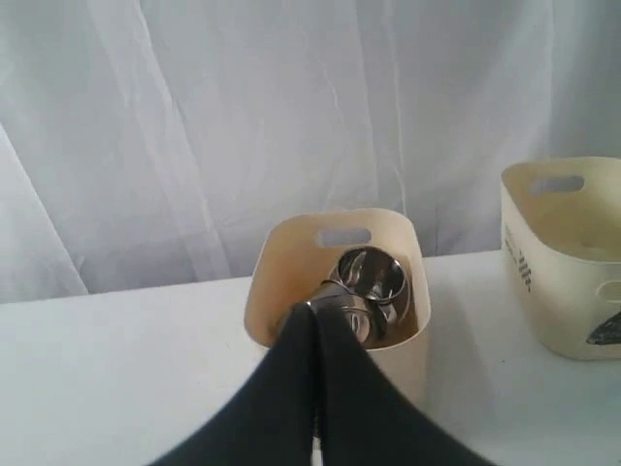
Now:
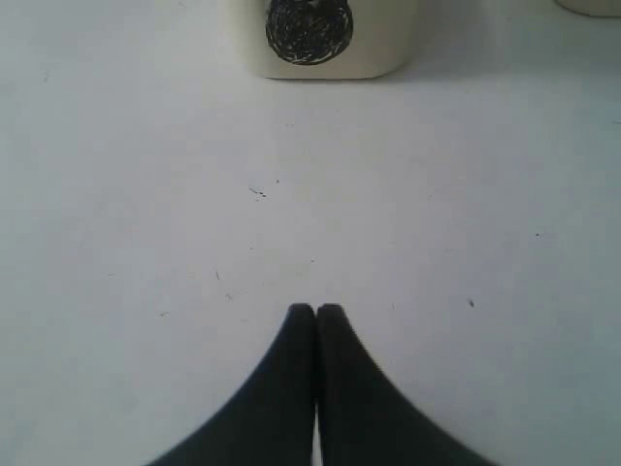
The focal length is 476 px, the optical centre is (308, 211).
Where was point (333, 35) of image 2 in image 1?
hidden
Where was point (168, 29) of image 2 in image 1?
[218, 375]
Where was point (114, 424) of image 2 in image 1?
out of view
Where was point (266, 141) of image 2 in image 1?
out of view
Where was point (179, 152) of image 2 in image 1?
out of view
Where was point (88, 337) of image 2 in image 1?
out of view
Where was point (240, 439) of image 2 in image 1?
on the gripper
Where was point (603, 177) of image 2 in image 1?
out of view
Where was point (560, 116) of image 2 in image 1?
out of view
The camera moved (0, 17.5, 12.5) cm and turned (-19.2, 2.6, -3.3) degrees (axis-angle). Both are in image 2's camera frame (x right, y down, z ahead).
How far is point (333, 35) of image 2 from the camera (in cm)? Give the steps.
Same point in image 1: hidden, so can't triangulate
Depth ≈ 36.9 cm
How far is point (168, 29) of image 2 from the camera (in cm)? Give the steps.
Same point in image 1: (218, 375)
Lens distortion: small
Without the rotation = (218, 375) rotated by (19.2, -2.6, 3.3) degrees = (196, 204)
Shift in y = 204 − 29 = 175 px
Pixels from centre = 204 − 211 = -7 px
Depth = (focal length × move down − pixels from centre × move ahead) ÷ shift = (476 × 17.5 − (-7) × 12.5) ÷ 175 = (8330 − (-87.5)) ÷ 175 = 8417.5 ÷ 175 = 48.1 cm
